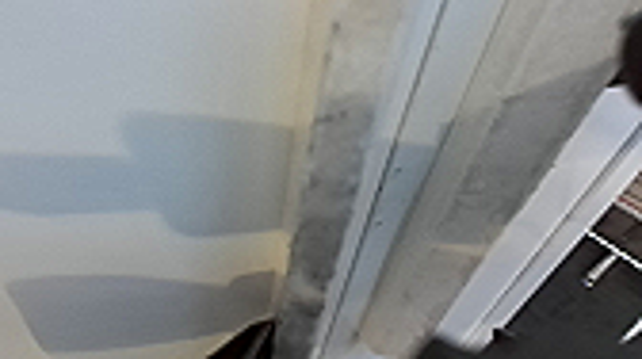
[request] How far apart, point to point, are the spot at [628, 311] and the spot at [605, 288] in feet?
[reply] My estimate is 0.4 feet.
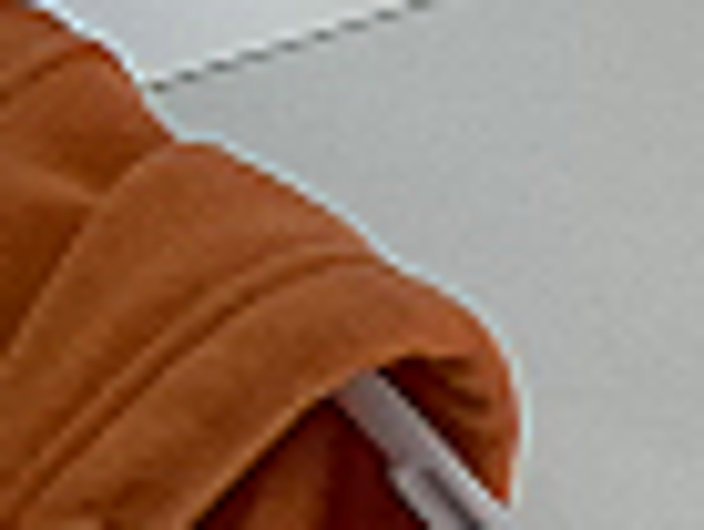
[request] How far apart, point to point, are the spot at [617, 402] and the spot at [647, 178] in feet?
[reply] My estimate is 0.2 feet.
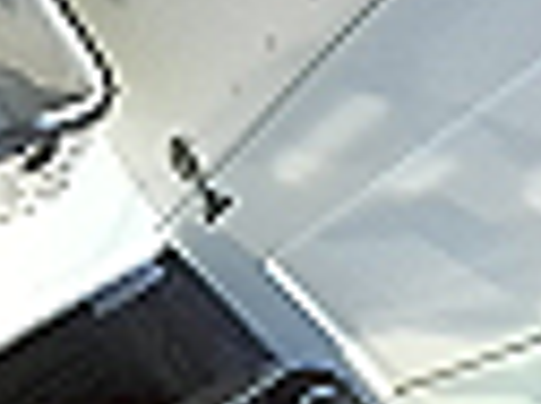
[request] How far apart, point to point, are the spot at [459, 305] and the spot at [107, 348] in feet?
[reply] My estimate is 1.4 feet.
